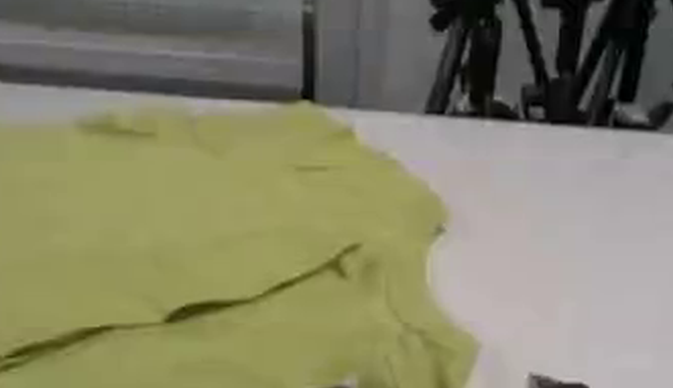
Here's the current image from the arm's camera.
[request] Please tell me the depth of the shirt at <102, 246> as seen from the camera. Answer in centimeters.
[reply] around 35.6 cm
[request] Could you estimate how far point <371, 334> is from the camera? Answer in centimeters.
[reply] around 27.7 cm
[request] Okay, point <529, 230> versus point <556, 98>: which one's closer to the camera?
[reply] point <529, 230>
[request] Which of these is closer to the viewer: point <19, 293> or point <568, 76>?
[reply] point <19, 293>
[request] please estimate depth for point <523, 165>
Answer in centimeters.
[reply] around 48.7 cm
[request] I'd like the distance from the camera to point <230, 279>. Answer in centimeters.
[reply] around 32.1 cm
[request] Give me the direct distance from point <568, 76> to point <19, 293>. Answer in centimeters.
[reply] around 98.8 cm
